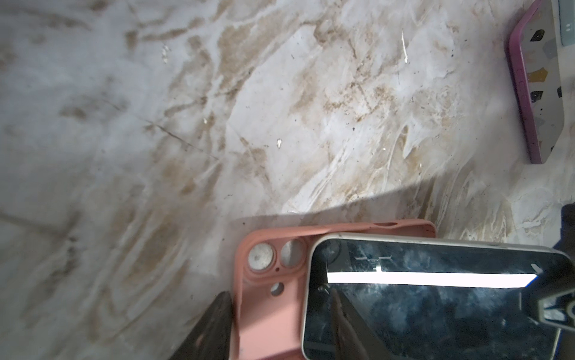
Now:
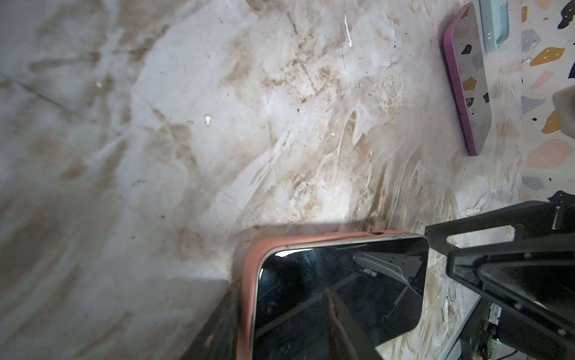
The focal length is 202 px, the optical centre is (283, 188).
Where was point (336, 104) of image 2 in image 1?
[389, 120]
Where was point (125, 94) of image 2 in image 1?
[222, 127]
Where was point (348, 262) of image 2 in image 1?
moved
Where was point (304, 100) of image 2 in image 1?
[359, 119]
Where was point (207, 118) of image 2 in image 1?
[279, 141]
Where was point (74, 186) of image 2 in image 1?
[187, 200]
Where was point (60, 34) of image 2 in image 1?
[183, 85]
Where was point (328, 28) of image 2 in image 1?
[385, 48]
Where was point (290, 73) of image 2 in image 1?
[347, 95]
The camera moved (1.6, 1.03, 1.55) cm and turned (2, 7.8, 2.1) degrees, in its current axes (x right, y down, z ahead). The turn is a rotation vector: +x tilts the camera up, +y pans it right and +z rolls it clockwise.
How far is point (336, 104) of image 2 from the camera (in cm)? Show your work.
Same point in image 1: (389, 120)
Lens distortion: small
Without the rotation = (389, 120) rotated by (-2, -7.8, -2.1) degrees = (353, 128)
Parallax in y = 128 - 104 = 24 px
Pixels from centre = 128 - 188 = -60 px
Depth = (focal length × move down - pixels from centre × move ahead) / parallax = (202 × 1.03 - (-60) × 1.55) / 24 = (208.06 - (-93)) / 24 = 301.06 / 24 = 12.5 cm
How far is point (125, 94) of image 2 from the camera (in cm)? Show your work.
Same point in image 1: (222, 127)
Lens distortion: small
Without the rotation = (222, 127) rotated by (-2, -7.8, -2.1) degrees = (189, 134)
Parallax in x = 189 - 125 = 64 px
Pixels from centre = 189 - 283 = -94 px
Depth = (focal length × move right - pixels from centre × move ahead) / parallax = (202 × 1.6 - (-94) × 1.55) / 64 = (323.2 - (-145.7)) / 64 = 468.9 / 64 = 7.3 cm
